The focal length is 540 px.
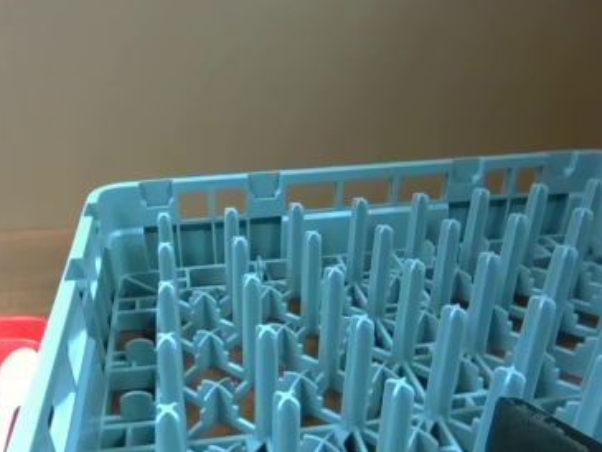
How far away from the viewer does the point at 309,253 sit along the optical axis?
44.2cm

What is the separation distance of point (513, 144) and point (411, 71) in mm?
160

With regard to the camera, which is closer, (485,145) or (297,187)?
(297,187)

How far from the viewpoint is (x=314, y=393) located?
1.138ft

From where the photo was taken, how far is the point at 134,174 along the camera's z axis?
585mm

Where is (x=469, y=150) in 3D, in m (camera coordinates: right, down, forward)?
(0.194, -0.088, 0.654)

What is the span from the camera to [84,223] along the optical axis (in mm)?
361

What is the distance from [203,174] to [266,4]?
19.2 cm

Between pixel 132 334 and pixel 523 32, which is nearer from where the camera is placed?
pixel 132 334

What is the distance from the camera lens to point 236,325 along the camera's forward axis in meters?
0.402

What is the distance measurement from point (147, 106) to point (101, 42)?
0.259ft

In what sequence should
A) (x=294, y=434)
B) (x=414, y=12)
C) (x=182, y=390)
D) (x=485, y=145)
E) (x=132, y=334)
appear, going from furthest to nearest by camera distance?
(x=485, y=145)
(x=414, y=12)
(x=132, y=334)
(x=182, y=390)
(x=294, y=434)

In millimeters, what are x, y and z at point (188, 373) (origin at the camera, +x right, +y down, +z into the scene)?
(-78, 102, 361)

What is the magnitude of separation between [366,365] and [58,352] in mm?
166

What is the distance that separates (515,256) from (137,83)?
1.292ft

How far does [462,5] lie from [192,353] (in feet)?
1.488

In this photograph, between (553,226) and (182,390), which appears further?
(553,226)

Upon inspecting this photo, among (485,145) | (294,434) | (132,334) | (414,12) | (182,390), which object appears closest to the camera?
(294,434)

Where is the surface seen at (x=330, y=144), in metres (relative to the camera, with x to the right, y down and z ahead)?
(0.032, -0.093, 0.617)

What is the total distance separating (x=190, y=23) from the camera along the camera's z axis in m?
0.533

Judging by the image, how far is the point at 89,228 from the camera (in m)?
0.359

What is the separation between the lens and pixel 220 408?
0.337 m

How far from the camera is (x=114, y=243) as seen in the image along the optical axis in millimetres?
430
